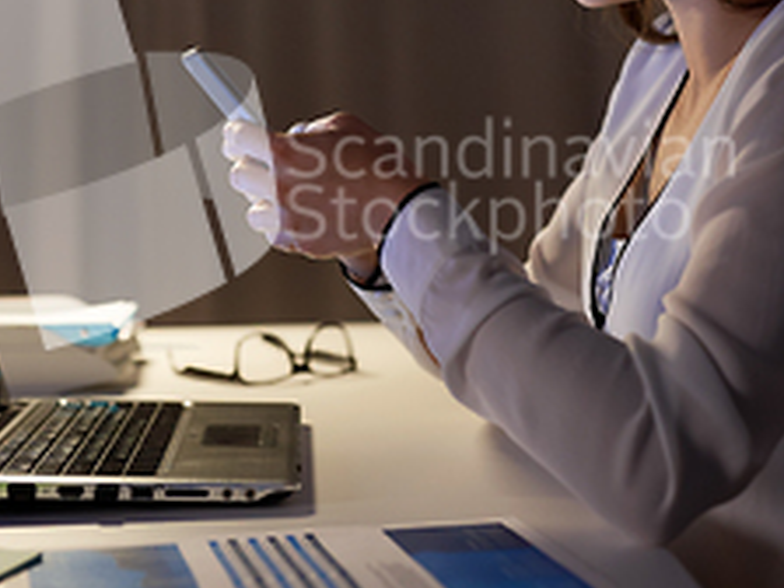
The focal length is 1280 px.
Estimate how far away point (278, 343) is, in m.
1.361
